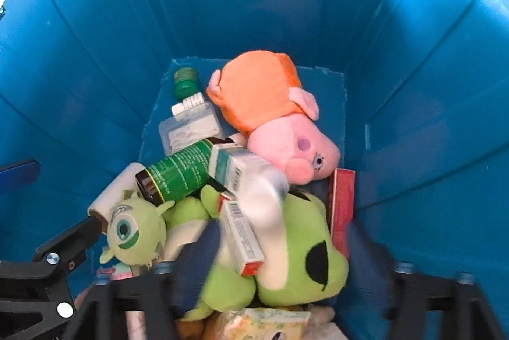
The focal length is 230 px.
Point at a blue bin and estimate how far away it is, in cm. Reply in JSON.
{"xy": [444, 82], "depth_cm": 13.0}
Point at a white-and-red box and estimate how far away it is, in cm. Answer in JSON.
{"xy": [342, 182], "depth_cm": 26.5}
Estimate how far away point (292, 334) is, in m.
0.156
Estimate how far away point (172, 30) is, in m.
0.271
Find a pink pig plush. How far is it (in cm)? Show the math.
Position in the image: (258, 92)
Endpoints: (247, 140), (313, 95)
Size in the image = √((313 − 247)² + (140 − 95)²) = 80 px
Physical size ≈ 9.2 cm
Distance from the camera = focal length × physical size / size in the image = 230 × 9.2 / 80 = 26.4 cm
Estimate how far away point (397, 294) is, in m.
0.064
